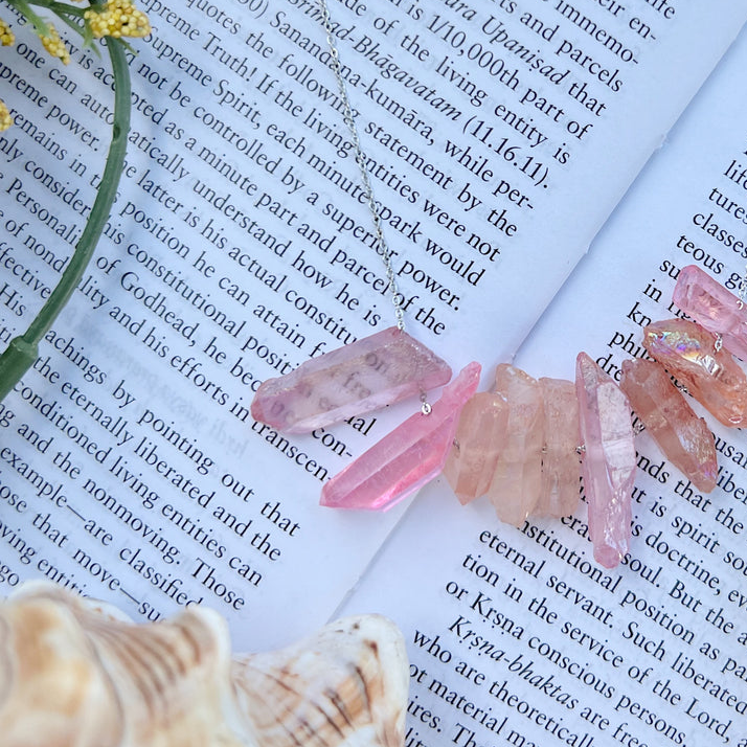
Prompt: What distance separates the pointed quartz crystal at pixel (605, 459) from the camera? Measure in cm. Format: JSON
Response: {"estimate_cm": 19.9}

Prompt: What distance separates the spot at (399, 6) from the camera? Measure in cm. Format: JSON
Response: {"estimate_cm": 21.2}

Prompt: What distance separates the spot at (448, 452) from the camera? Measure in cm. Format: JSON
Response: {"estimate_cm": 20.1}

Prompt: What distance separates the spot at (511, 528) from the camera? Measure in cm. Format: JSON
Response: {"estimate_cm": 20.2}

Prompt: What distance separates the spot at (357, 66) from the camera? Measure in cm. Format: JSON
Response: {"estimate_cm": 21.0}

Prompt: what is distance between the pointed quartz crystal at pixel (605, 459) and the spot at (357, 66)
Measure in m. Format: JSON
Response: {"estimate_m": 0.062}

